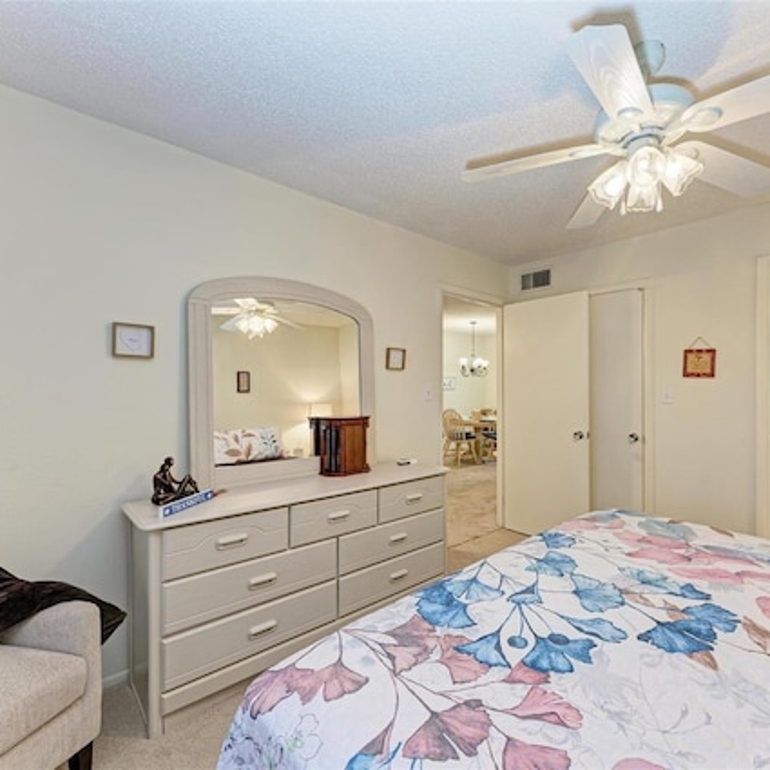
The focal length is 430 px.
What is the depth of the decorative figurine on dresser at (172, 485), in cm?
183.3
